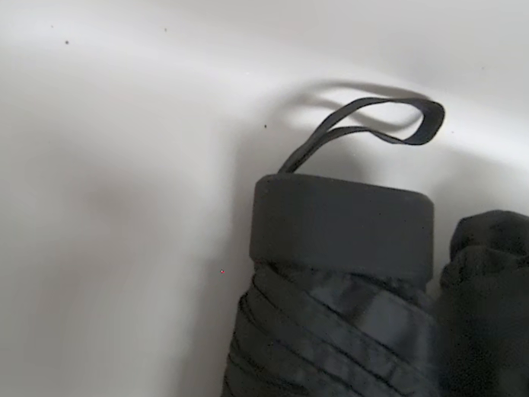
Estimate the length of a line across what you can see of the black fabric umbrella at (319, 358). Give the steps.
True size ≈ 5.4 cm
Opposite edges: (229, 352), (437, 367)
Apparent size = sqrt((437 - 229)^2 + (367 - 352)^2) = 209 px
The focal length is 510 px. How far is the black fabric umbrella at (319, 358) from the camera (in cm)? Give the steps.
Depth = focal length * true size / apparent size = 510 * 5.4 / 209 = 13.2 cm
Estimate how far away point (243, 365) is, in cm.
13.2
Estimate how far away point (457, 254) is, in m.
0.167
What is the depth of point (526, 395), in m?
0.133
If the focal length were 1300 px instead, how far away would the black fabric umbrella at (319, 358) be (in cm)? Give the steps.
Depth = focal length * true size / apparent size = 1300 * 5.4 / 209 = 33.6 cm
